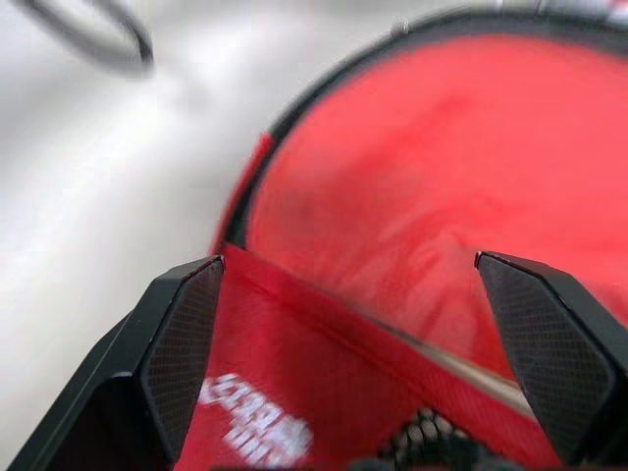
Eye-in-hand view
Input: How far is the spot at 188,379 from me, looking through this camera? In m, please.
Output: Approximately 0.076m.
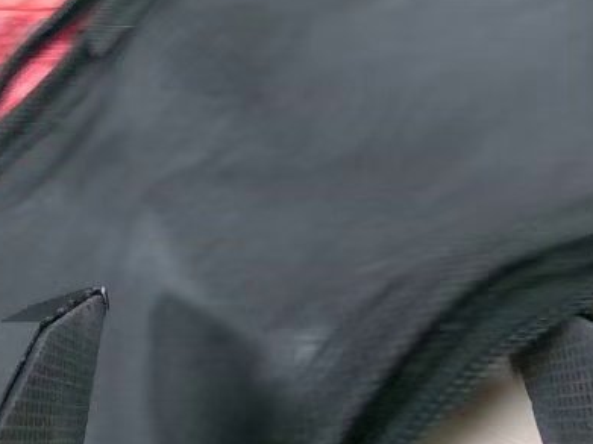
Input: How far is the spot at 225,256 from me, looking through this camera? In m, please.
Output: Approximately 0.124m.
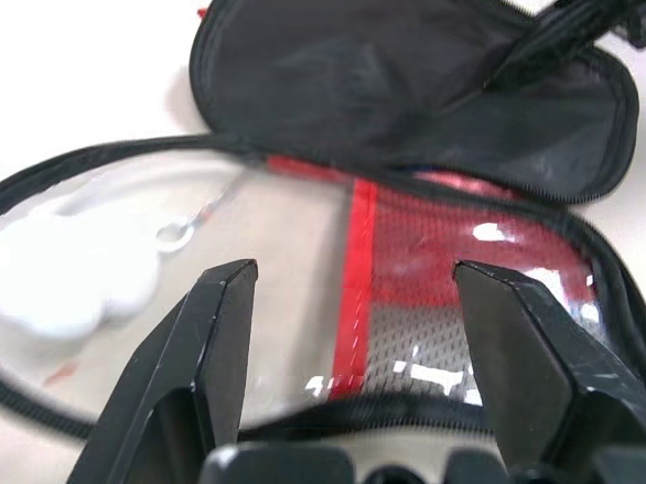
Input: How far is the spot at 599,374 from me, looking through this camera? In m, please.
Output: Approximately 0.062m.
